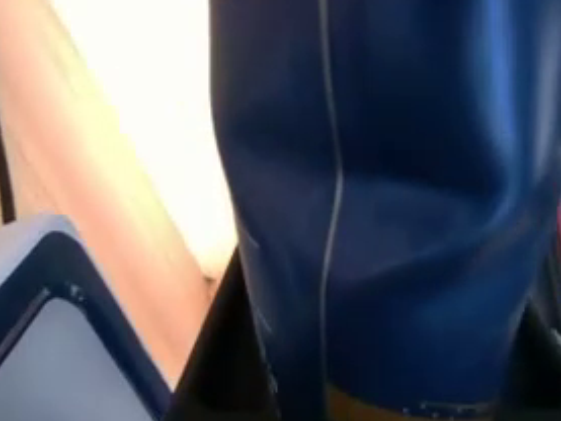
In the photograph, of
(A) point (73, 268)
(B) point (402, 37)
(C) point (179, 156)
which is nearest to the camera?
(B) point (402, 37)

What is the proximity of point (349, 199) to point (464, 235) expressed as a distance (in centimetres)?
1.0

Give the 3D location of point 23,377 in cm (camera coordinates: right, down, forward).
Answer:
(-5.4, 3.5, 14.1)

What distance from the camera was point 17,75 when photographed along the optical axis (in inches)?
13.35

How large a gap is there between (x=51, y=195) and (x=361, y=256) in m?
0.293

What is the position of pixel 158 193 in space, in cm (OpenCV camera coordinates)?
(-8.7, -1.1, 48.4)

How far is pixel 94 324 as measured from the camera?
0.171 meters

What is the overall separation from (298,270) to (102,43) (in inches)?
16.28

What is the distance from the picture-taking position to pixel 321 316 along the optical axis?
6.2cm

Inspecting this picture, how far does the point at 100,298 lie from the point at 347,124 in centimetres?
13.5

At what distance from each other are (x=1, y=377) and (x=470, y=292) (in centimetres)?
10.9

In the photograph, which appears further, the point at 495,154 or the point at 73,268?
the point at 73,268

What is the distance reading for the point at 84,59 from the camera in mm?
437

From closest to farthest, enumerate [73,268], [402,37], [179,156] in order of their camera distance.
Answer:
[402,37]
[73,268]
[179,156]

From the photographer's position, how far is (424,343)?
61mm

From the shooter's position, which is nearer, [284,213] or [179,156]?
[284,213]

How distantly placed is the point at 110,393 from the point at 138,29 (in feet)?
1.049

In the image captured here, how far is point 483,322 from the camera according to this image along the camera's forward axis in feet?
0.200

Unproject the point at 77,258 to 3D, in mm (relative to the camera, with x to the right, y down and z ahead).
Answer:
(-51, 12, 171)

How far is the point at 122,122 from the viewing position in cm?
46.4

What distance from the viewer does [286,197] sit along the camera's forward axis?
0.059 metres

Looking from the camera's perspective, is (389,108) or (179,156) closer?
(389,108)

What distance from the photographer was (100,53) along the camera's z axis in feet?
1.456
